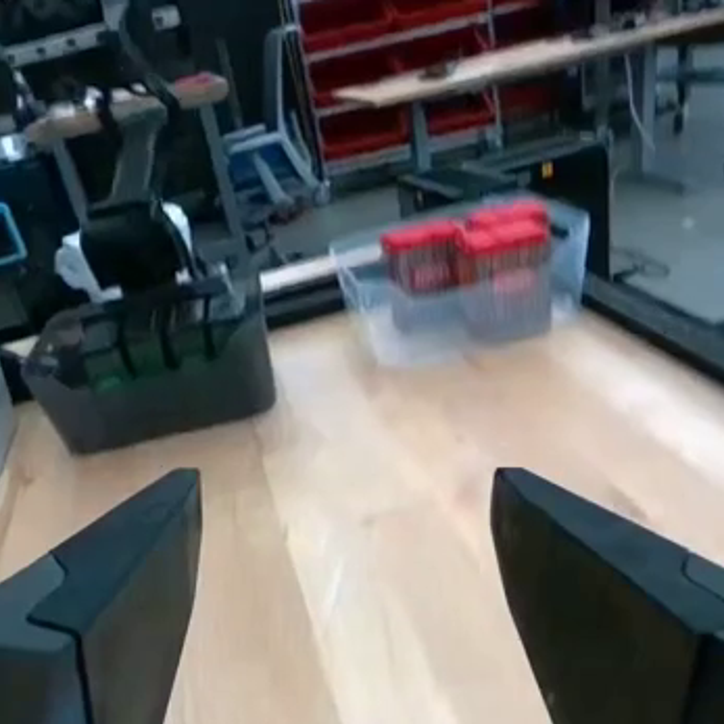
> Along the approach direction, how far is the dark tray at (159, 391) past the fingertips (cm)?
38.5 centimetres.
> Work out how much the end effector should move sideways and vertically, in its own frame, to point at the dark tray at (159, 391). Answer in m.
Left: 0.106 metres, down: 0.135 metres.
